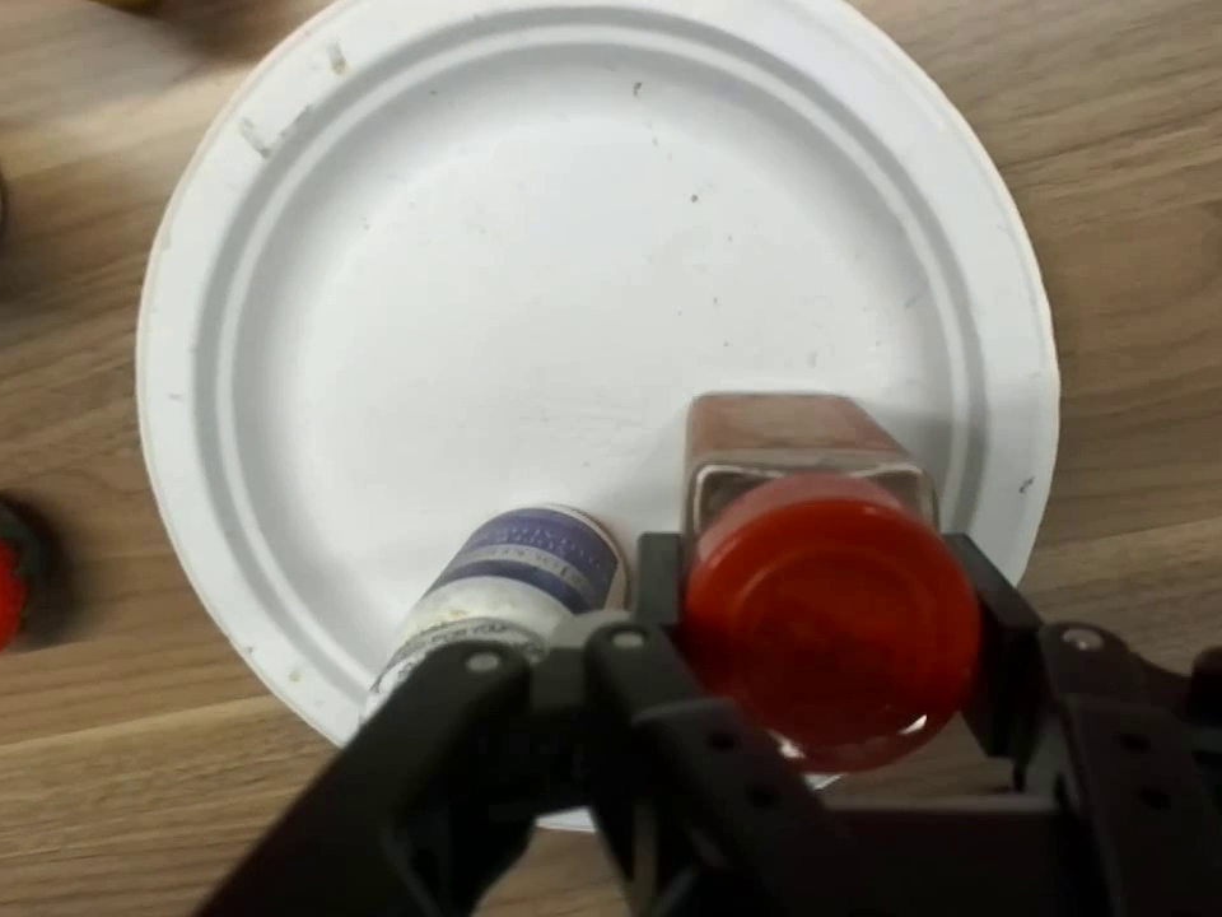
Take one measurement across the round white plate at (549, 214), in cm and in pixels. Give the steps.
True span ≈ 20.8 cm
Edges: (140, 420), (1012, 207)
Span in pixels = √((1012 - 140)² + (420 - 207)²) = 898 px
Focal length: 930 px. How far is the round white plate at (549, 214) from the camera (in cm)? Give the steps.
Distance from the camera = focal length × true span / span in pixels = 930 × 20.8 / 898 = 21.5 cm
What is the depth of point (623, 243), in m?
0.227
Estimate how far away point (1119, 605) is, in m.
0.241
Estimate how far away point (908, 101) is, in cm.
19.7
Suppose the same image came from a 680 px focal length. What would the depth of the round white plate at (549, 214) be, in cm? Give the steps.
Distance from the camera = focal length × true span / span in pixels = 680 × 20.8 / 898 = 15.8 cm
